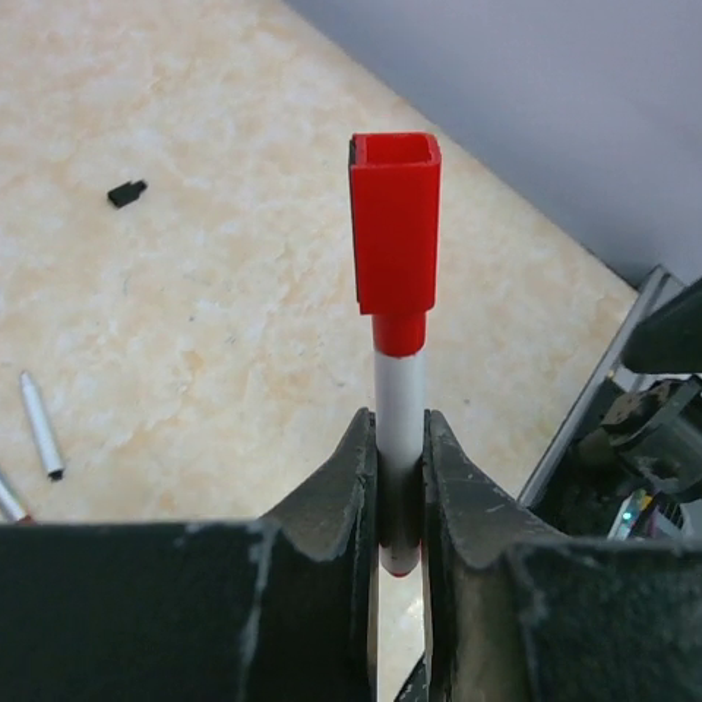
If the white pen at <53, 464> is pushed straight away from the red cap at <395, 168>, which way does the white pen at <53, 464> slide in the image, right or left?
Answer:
left
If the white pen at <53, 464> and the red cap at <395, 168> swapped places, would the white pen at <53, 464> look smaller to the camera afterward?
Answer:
no
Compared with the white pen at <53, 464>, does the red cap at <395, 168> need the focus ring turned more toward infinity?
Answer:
no
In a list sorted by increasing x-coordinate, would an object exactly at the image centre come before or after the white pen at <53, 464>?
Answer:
after
